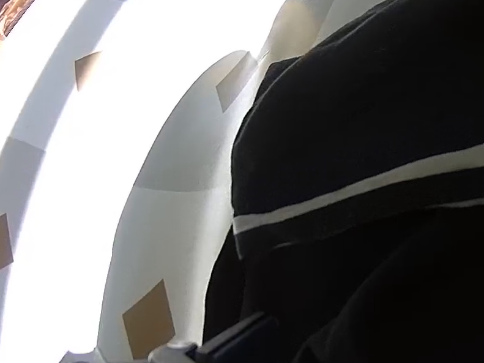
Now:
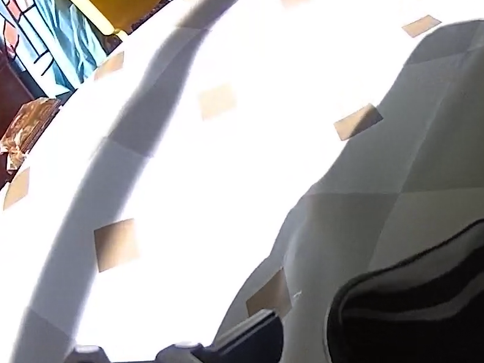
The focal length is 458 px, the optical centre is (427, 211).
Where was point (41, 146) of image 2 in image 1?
[26, 18]
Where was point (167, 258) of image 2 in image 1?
[143, 64]
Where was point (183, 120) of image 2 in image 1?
out of view
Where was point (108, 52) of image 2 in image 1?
out of view
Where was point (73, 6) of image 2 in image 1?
out of view
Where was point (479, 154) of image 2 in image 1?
out of view
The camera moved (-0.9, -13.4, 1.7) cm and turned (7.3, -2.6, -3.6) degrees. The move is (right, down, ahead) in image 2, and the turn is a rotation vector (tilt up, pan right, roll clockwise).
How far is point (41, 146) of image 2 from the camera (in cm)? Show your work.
Match in image 1: (26, 18)
Lens distortion: too large to triangulate
Depth ≈ 36.2 cm
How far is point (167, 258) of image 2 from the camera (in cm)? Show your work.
Match in image 1: (143, 64)
Lens distortion: too large to triangulate
Depth ≈ 32.3 cm
